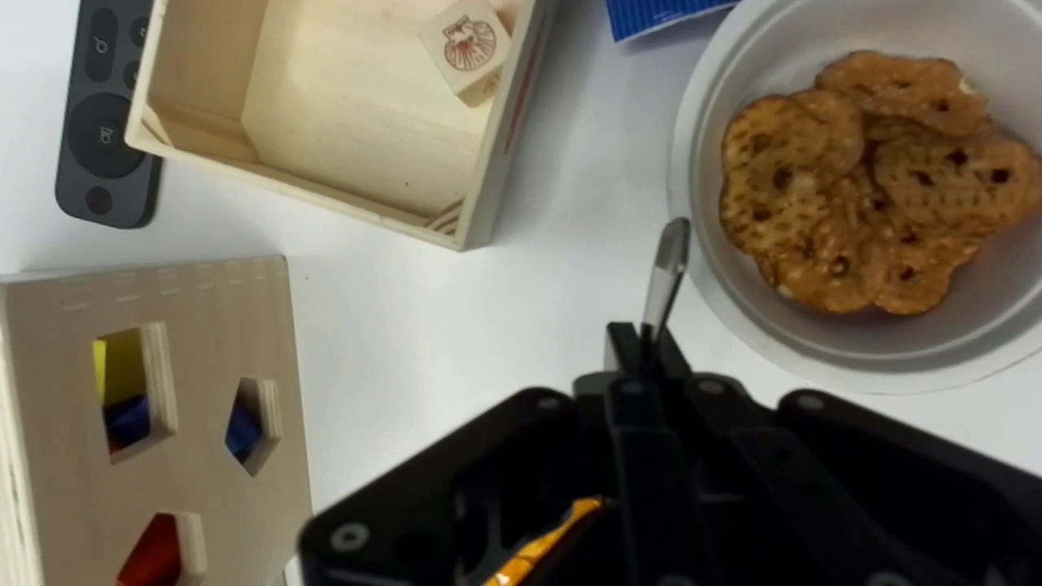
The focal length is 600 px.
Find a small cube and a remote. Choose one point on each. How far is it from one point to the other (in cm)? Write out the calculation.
Small cube: pixel (465, 37), depth ≈ 22.9 cm
Remote: pixel (107, 185), depth ≈ 27.9 cm
Gap across the image ≈ 17.8 cm
Depth gap = 27.9 - 22.9 = 5.0 cm
Straight-line distance = √(gap across the image² + depth gap²) = √(17.8² + 5.0²) = 18.5 cm
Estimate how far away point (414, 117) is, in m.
0.265
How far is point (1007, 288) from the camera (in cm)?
21.4
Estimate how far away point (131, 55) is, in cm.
27.1
